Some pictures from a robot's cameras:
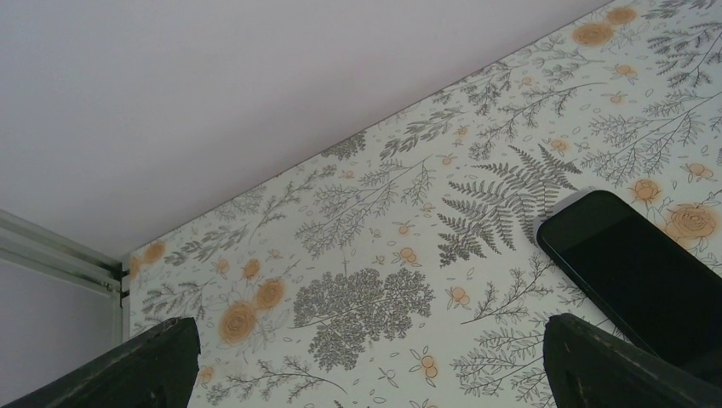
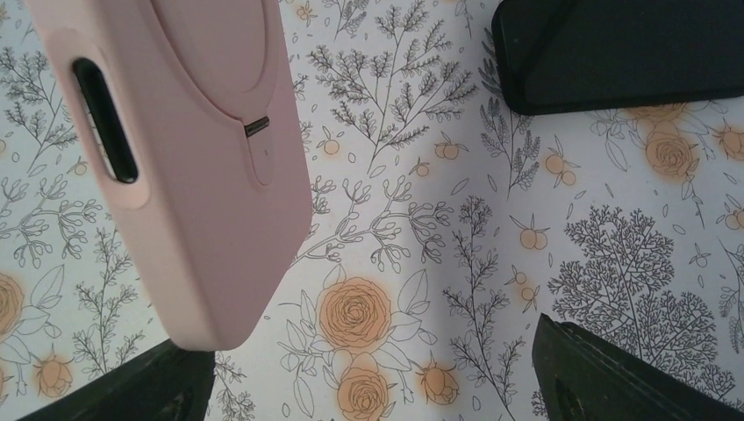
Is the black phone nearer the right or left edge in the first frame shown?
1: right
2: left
1
